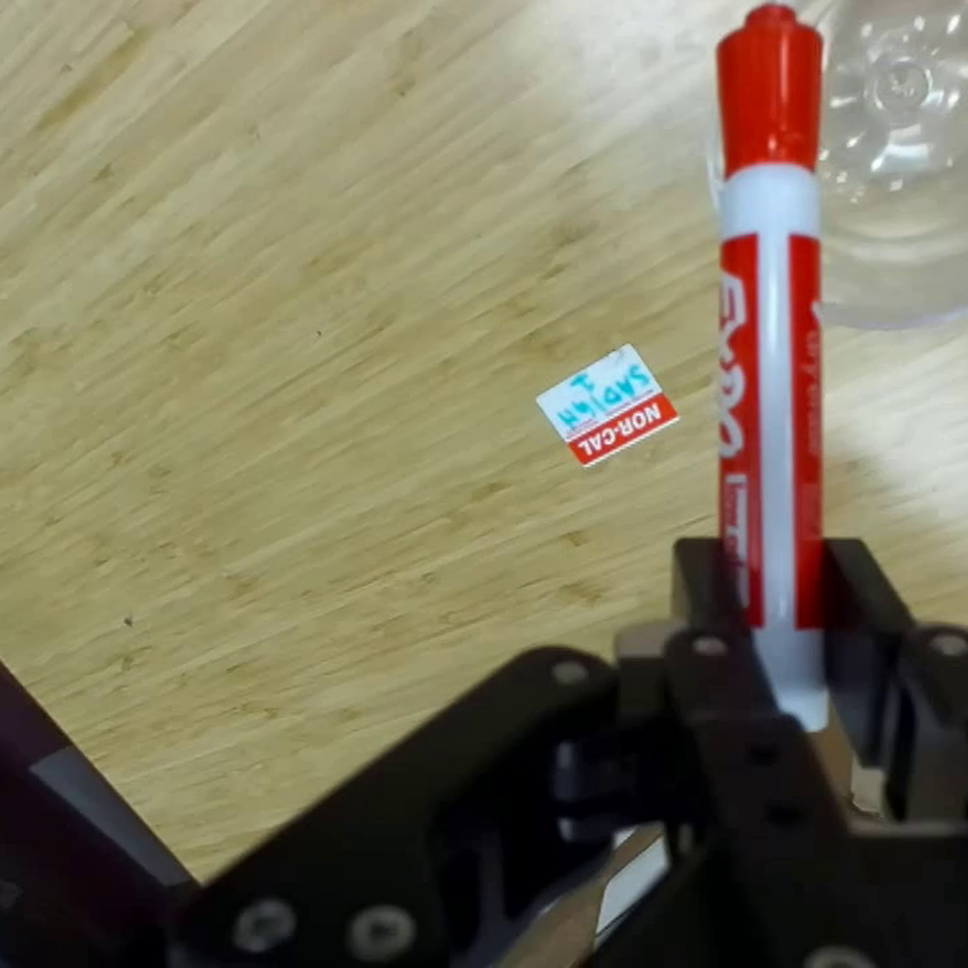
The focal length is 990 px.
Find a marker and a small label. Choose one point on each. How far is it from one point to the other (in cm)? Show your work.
Marker: at (769, 55), depth ≈ 15.9 cm
Small label: at (608, 412), depth ≈ 41.2 cm
Gap in the image plane ≈ 4.5 cm
Depth gap = 41.2 - 15.9 = 25.3 cm
Distance = √(gap in the image plane² + depth gap²) = √(4.5² + 25.3²) = 25.7 cm
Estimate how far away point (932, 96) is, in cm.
31.2
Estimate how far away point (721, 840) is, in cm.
8.6
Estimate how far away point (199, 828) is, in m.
0.650
